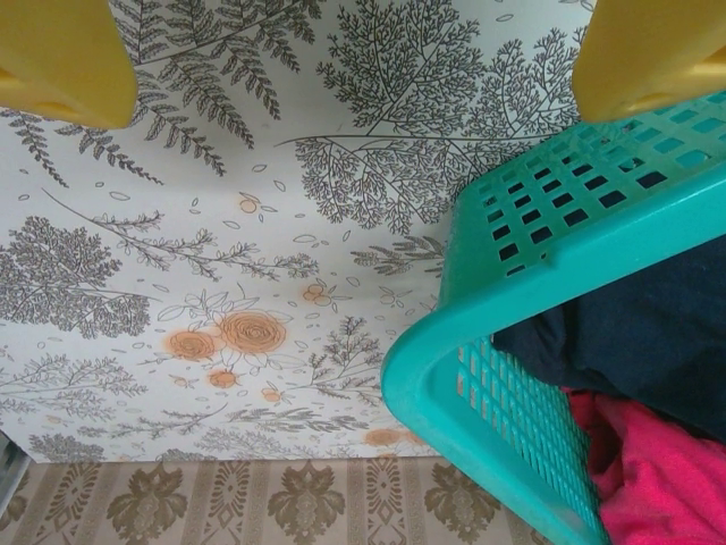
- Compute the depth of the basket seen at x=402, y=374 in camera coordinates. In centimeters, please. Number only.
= 12.3
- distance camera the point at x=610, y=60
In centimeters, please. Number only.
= 8.1
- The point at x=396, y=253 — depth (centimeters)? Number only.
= 23.1
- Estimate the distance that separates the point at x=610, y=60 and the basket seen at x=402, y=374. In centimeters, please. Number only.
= 8.7
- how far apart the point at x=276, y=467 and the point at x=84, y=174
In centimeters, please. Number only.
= 32.3
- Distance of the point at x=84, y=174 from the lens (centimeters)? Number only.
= 19.5
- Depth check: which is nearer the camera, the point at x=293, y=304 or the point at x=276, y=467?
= point at x=293, y=304
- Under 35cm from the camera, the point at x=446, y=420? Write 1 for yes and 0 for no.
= 1
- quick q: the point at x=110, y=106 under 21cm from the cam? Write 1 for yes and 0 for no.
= 1
